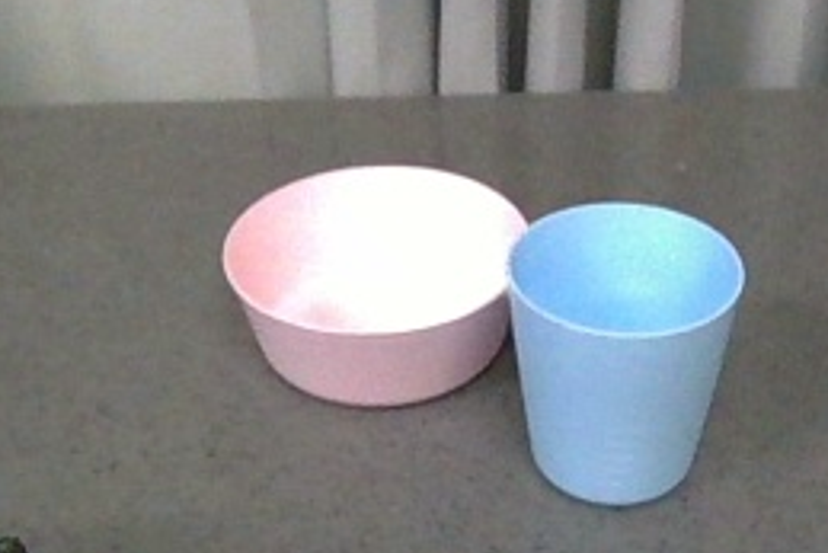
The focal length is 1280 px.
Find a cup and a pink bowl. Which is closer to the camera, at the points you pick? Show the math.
Cup: pixel (628, 292), depth: about 45.7 cm
Pink bowl: pixel (366, 270), depth: about 55.1 cm
Comparison: 45.7 < 55.1
Closer: cup
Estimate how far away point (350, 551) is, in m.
0.42
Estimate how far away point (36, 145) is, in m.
0.68
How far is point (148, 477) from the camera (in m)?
0.46
